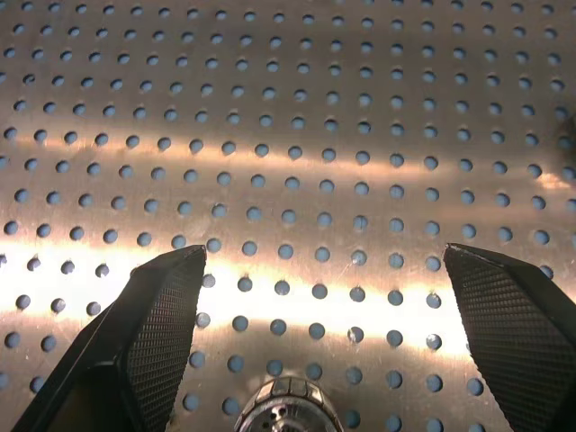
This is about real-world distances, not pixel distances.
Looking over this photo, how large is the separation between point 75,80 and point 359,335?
0.228m

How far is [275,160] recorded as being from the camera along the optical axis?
0.678ft

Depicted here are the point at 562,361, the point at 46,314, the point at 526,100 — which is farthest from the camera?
the point at 526,100

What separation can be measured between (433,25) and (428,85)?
0.153 ft

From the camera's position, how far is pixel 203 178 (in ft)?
0.670

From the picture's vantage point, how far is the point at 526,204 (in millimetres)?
199

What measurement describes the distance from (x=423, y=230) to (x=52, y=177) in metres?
0.211

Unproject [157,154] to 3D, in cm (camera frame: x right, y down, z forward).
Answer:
(-7.4, -3.5, 20.9)

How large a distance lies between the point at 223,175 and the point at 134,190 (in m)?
0.051

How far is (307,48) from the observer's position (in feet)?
0.750

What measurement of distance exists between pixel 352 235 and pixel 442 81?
0.116 metres

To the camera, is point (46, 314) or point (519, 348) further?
point (46, 314)

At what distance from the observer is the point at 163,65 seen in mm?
227

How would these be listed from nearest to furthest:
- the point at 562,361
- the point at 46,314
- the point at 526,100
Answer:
1. the point at 562,361
2. the point at 46,314
3. the point at 526,100

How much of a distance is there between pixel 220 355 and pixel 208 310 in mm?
23

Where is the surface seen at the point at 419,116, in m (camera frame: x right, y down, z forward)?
(0.082, -0.059, 0.215)

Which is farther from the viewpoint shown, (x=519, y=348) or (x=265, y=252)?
(x=265, y=252)

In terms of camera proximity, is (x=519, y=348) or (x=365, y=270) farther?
(x=365, y=270)

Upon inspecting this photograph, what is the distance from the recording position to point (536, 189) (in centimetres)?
20.1

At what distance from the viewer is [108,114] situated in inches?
8.56

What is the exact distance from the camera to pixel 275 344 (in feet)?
0.586

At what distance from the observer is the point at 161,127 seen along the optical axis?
0.214 m

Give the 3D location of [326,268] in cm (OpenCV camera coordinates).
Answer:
(2.3, 2.9, 18.8)
